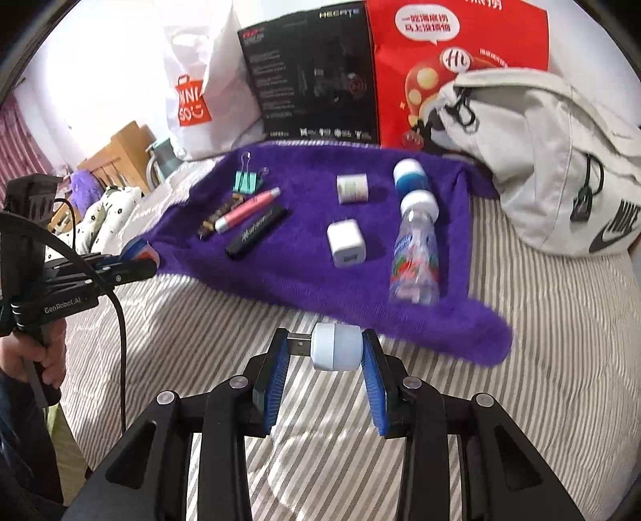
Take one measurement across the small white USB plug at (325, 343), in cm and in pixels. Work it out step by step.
Real size: about 2.3 cm
Opposite edges: (325, 322), (325, 370)
Apparent size = 370 - 322 = 48 px
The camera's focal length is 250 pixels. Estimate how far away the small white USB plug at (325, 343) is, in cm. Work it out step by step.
Depth = focal length * real size / apparent size = 250 * 2.3 / 48 = 12.0 cm
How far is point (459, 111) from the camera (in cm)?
17.8
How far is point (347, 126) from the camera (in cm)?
33.4
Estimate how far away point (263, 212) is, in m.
0.278
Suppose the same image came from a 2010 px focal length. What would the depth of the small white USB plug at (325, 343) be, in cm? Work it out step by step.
Depth = focal length * real size / apparent size = 2010 * 2.3 / 48 = 96.3 cm
